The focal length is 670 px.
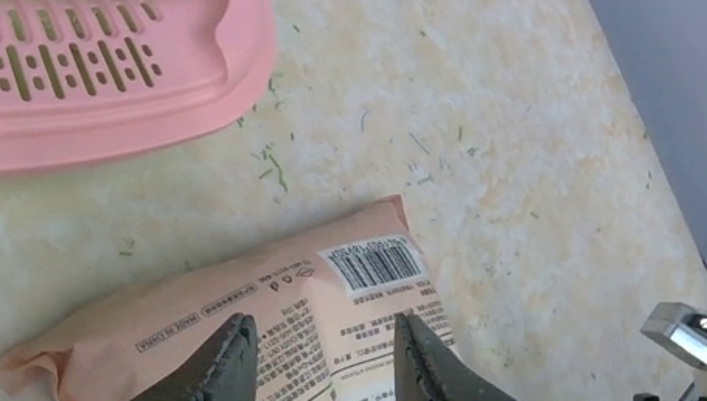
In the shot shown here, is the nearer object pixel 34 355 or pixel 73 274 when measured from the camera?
pixel 34 355

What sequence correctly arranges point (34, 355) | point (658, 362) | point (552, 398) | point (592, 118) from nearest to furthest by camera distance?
point (34, 355)
point (552, 398)
point (658, 362)
point (592, 118)

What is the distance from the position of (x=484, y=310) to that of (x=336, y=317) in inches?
8.78

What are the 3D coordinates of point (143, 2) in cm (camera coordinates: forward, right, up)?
(31.1, -9.7, 9.1)

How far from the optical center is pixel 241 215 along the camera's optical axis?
1.350ft

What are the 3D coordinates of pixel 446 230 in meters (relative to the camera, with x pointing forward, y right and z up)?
(0.525, 0.072, -0.024)

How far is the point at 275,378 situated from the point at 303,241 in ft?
0.293

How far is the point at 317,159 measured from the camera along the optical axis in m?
0.465

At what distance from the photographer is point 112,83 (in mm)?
281

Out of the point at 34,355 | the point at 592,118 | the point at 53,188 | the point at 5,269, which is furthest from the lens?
the point at 592,118

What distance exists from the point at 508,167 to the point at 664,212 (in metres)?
0.267

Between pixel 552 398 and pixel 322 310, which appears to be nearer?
pixel 322 310

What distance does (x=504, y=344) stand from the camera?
0.529 metres

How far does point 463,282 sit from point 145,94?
1.018 ft

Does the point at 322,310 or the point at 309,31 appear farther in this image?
the point at 309,31

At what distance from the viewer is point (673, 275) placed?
0.733 metres

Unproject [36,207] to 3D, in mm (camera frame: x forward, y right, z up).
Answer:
(336, -162, -4)

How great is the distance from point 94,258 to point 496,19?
1.508ft

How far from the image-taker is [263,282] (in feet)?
1.061

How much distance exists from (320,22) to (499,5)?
0.780ft

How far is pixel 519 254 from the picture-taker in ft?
1.881

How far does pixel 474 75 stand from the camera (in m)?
0.608

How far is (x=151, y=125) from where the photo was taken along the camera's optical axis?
293mm
